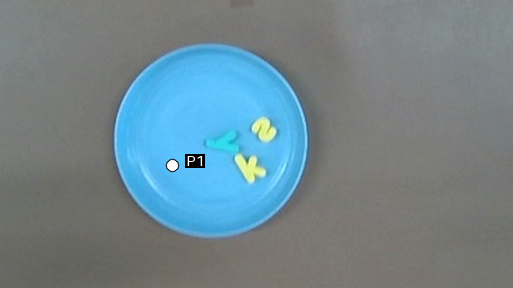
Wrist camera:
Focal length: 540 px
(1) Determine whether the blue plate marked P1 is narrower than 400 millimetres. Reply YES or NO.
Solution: YES.
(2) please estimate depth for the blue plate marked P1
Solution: It's about 577 millimetres away.
